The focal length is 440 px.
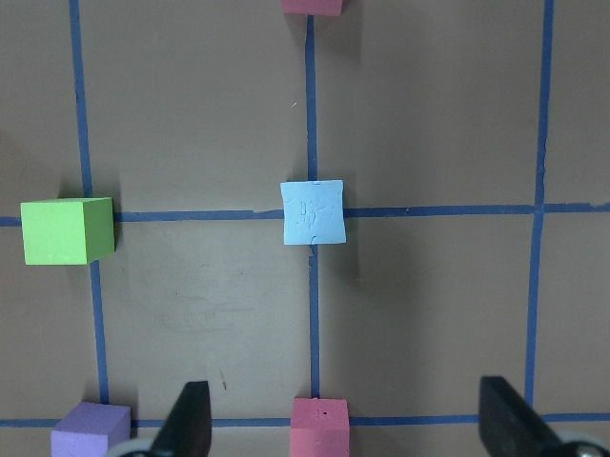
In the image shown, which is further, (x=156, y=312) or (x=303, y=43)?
(x=156, y=312)

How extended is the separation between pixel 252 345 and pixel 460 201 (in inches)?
10.89

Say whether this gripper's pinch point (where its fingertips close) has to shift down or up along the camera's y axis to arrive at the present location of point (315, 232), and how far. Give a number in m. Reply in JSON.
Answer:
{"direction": "up", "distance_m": 0.055}

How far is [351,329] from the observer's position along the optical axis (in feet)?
1.608

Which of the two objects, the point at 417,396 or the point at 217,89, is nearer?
the point at 217,89

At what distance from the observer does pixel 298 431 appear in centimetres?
44.1

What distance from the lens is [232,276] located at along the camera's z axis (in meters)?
0.485

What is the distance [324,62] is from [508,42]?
0.617 ft

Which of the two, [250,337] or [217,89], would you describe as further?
[250,337]

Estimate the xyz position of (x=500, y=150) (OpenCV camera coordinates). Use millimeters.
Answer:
(202, -83, 463)

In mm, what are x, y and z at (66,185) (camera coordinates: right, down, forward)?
(-258, -48, 473)

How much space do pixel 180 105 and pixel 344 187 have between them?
192 mm

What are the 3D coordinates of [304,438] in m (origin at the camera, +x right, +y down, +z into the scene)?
(-0.003, 0.208, 0.441)

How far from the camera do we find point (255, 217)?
476mm

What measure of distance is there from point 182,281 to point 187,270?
13 mm

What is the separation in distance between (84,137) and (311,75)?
9.76 inches

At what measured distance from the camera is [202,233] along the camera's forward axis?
1.572 ft

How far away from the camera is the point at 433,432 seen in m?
0.503

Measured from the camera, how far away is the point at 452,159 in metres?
0.465

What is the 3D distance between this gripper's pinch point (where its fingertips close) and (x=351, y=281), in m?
0.325

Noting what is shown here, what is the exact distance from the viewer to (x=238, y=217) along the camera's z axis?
0.476 meters

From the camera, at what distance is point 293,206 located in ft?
1.358

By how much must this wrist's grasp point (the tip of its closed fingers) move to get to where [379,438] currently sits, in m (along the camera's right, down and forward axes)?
(0.070, 0.181, 0.345)

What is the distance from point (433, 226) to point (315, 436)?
24.8 cm

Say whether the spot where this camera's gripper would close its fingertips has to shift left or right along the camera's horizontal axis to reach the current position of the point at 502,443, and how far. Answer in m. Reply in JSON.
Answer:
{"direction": "right", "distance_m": 0.044}
